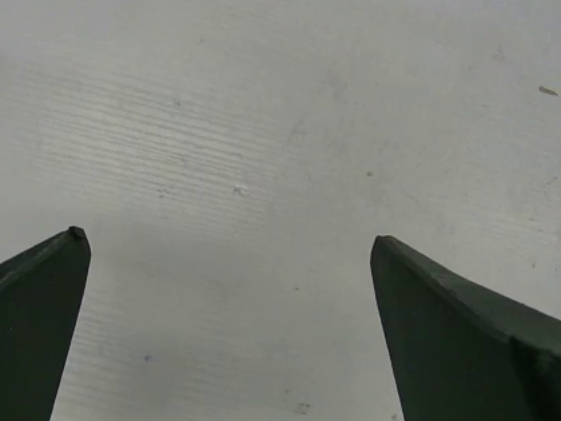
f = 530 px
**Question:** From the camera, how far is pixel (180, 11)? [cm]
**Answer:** 26.6

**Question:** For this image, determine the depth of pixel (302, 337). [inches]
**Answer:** 11.1

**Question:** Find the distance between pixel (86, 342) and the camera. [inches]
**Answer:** 10.1

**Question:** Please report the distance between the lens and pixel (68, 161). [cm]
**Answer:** 25.4

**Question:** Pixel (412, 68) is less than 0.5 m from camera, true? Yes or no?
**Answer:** Yes

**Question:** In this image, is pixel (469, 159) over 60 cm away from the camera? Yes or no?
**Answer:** No

